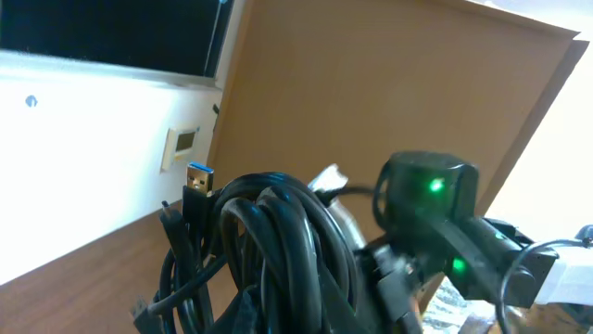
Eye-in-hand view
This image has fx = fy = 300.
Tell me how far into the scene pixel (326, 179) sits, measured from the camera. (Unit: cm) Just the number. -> 24.4
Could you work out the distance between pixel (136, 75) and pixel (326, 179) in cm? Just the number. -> 61.1
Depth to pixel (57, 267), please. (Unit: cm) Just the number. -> 59.1
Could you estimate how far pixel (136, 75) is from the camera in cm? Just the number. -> 66.9
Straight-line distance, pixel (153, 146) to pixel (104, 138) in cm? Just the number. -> 15.4
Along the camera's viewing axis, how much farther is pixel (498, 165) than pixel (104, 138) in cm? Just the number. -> 17.7
